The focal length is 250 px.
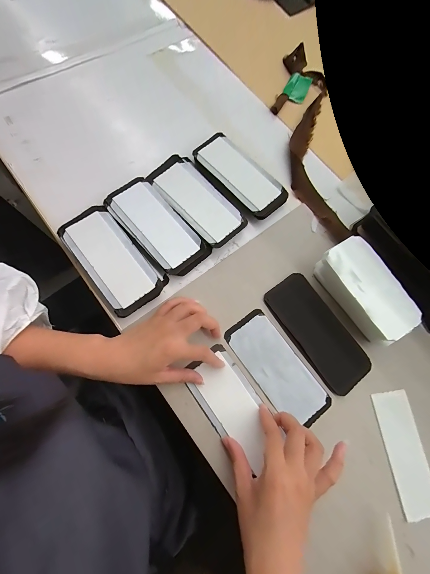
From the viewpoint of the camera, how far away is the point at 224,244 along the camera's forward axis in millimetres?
391

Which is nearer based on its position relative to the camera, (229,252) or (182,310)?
(182,310)

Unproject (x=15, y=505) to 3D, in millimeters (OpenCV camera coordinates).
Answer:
(-130, 142, 161)

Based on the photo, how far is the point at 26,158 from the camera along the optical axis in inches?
15.55

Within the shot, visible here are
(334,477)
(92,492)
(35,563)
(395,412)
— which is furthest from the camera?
(395,412)

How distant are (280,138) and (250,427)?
0.47 m

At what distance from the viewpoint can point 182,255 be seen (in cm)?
36.6

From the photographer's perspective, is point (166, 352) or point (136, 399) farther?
point (136, 399)

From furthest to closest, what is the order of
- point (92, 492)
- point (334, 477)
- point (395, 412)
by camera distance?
point (395, 412) > point (334, 477) > point (92, 492)

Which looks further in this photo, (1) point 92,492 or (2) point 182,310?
(2) point 182,310

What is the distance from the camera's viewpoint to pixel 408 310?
13.05 inches

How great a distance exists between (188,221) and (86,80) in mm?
334

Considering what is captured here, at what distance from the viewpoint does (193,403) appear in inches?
12.90

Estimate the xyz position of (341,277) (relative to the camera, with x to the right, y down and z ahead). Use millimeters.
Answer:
(176, -14, 347)

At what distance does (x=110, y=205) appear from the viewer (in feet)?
1.24

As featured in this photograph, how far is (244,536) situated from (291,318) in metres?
0.25

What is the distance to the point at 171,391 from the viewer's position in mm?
324

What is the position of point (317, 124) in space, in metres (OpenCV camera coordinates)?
(0.198, -0.313, 0.480)

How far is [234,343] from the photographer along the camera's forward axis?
0.35 m

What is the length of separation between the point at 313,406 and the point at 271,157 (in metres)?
0.41

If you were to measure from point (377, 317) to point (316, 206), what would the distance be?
206mm

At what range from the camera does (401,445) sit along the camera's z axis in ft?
1.08

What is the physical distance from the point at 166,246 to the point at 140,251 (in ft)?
0.13
